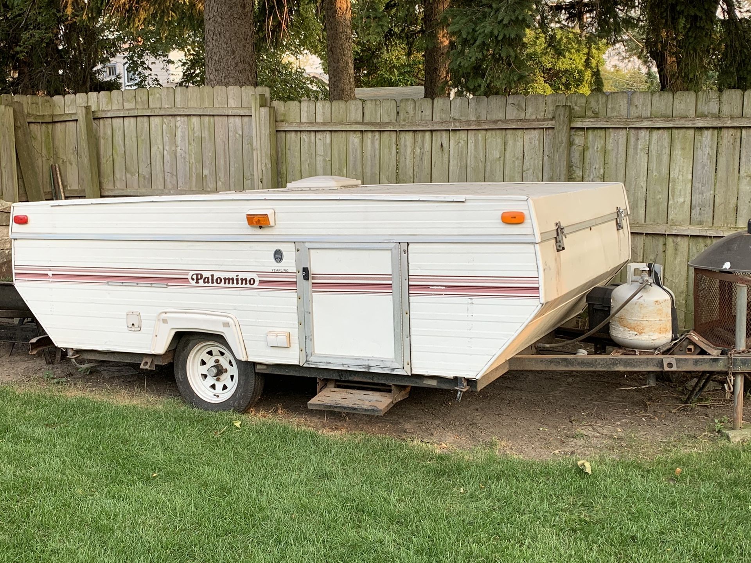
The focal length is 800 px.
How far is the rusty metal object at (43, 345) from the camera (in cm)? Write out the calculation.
Edge pixels: (29, 352), (53, 343)
True span ≈ 23.7 cm
Apparent span = √((53 - 29)² + (352 - 343)²) = 26 px
Distance from the camera = focal length × true span / apparent span = 800 × 23.7 / 26 = 729.2 cm
